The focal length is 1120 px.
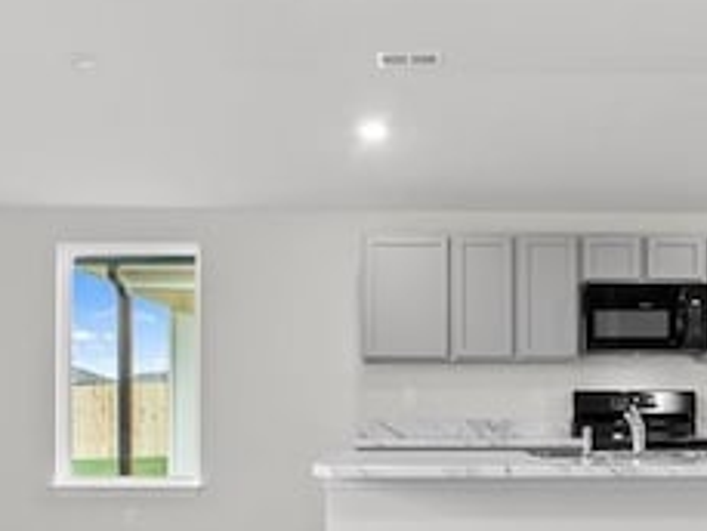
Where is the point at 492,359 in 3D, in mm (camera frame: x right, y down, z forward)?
(851, 577, 6750)

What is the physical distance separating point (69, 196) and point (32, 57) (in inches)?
66.2

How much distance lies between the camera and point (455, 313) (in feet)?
22.1

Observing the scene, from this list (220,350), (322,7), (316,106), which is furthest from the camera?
(220,350)

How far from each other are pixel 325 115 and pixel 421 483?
2.68m

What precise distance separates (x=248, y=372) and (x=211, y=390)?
261 millimetres

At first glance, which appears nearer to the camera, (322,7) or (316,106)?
(322,7)

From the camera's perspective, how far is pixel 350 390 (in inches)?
277

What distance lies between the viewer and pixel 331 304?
7.12m

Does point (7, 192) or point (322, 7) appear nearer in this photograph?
point (322, 7)

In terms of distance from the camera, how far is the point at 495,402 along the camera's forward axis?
6960 mm

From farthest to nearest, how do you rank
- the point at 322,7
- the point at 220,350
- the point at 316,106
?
the point at 220,350, the point at 316,106, the point at 322,7

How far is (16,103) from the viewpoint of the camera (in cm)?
615

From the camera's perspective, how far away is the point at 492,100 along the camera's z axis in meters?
5.92

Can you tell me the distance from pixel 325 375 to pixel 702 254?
8.00 feet

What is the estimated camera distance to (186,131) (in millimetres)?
6363

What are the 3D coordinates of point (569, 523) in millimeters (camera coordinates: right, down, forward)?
(790, 939, 3954)

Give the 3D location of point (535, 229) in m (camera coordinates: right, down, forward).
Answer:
(1.16, -0.21, 7.10)

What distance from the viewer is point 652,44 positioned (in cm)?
520

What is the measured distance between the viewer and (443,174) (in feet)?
22.0

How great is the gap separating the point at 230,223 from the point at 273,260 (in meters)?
0.36

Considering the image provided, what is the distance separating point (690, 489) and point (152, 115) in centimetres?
358
